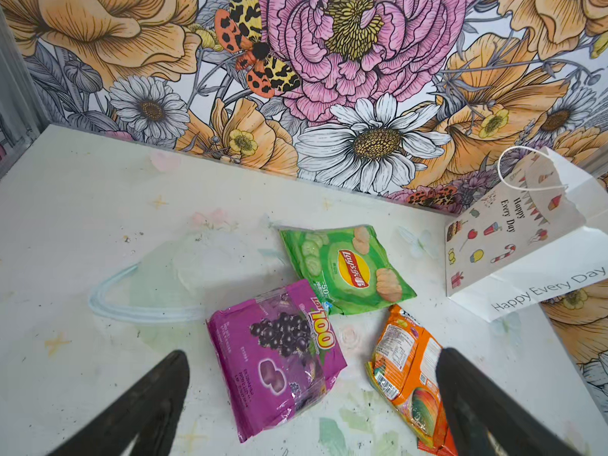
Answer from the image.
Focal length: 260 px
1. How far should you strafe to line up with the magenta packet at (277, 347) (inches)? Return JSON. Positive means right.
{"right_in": -1.7}
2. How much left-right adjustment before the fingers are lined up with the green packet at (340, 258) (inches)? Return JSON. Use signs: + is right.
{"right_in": 2.1}
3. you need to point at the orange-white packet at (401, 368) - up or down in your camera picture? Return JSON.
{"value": "down"}
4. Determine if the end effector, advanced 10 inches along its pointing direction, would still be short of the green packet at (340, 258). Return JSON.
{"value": true}
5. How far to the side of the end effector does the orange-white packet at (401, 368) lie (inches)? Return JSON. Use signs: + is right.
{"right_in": 5.3}
